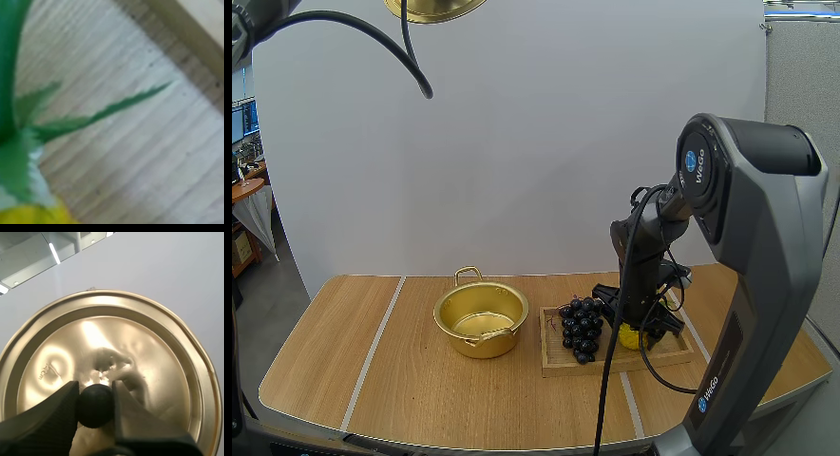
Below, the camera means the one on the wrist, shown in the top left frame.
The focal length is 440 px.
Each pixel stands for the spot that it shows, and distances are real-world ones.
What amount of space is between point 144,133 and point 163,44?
2.6 centimetres

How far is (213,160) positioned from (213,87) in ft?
0.068

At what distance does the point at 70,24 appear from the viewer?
0.130 meters

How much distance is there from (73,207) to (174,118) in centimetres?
3.8

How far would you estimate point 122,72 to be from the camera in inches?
5.13

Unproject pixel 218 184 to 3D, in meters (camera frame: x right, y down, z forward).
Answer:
(0.030, 0.021, 0.130)

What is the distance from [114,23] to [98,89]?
0.77 inches

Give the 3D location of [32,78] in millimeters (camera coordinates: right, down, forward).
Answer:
(-23, -10, 127)

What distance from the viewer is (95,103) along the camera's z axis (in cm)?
12.8

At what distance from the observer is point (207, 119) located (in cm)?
13.2

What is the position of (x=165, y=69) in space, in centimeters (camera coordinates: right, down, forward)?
(1.5, -1.2, 13.2)

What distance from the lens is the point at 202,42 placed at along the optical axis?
12.5 cm

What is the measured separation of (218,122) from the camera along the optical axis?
0.132 metres

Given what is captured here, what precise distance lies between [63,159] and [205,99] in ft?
0.144

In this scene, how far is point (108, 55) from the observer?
130 mm

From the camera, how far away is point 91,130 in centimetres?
12.7

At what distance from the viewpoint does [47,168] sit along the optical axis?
4.89 inches

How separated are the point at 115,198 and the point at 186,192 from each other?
0.067ft
